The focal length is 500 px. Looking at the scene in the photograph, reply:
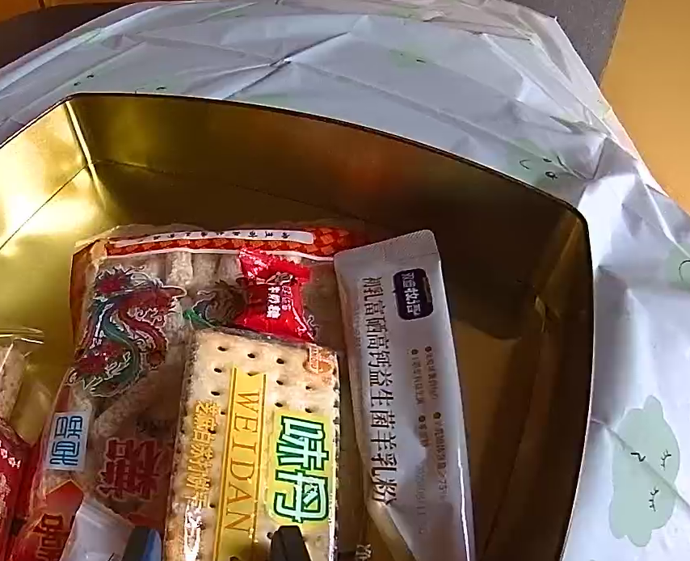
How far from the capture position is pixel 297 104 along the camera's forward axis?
1.086 feet

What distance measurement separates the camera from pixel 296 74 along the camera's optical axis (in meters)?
0.364

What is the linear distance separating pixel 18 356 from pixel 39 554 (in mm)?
86

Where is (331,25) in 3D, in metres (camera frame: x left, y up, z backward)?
(-0.003, 0.244, -0.432)

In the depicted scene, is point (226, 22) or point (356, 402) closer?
point (356, 402)

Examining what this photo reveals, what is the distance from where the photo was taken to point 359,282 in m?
0.197

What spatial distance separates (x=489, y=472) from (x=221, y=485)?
10.0 centimetres

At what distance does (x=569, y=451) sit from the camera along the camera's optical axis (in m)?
0.126

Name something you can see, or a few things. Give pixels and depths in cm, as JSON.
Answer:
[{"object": "gold tin", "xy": [305, 125], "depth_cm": 22.5}, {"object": "yellow-and-green cracker pack", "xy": [249, 457], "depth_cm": 12.7}, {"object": "big red dragon-print pack", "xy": [128, 327], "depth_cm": 17.0}, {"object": "white sachet", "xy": [411, 393], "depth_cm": 15.8}]

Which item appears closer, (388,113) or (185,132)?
(185,132)

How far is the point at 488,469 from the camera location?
0.168 meters

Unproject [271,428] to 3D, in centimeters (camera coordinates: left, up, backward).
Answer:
(2.1, -4.2, -13.5)

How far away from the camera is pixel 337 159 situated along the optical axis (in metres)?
0.232

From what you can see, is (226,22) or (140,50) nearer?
(140,50)

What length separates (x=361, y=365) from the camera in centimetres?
16.8

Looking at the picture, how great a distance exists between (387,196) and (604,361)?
0.126 metres

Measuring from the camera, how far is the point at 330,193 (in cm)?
24.5

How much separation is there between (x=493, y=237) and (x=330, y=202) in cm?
8.1
